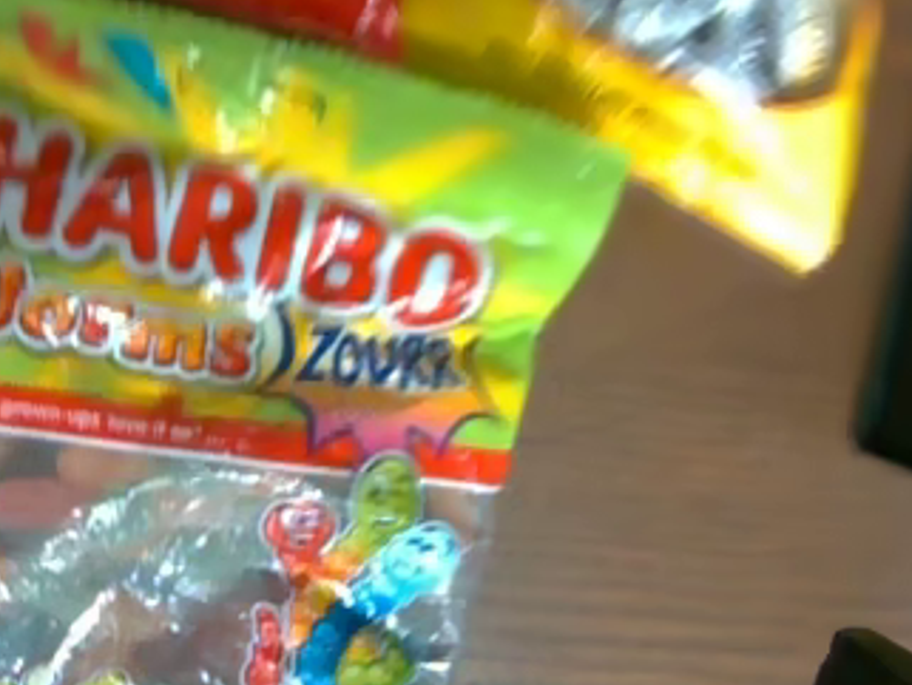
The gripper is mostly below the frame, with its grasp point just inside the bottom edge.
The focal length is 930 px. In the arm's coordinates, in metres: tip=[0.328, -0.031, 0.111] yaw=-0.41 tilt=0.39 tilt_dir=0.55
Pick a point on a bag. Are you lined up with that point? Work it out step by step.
Bag: at (220, 407)
Where the gripper would land: (266, 444)
Gap right in the image ≈ -0.009 m
Gap up in the image ≈ 0.008 m
Image right, in the arm's axes = (cos(yaw), sin(yaw)) = (cos(-0.41), sin(-0.41)) = (0.917, -0.399)
Image up, in the arm's axes = (-sin(yaw), cos(yaw)) = (0.399, 0.917)
Move = gap right · image right + gap up · image up = -0.009 · (0.917, -0.399) + 0.008 · (0.399, 0.917) = (-0.005, 0.011) m
New position = tip + move = (0.328, -0.031) + (-0.005, 0.011) = (0.323, -0.020) m
Distance to move = √((-0.005)² + 0.011²) = 0.012 m
Lined up (within 0.02 m)? 0.012 < 0.02, so yes
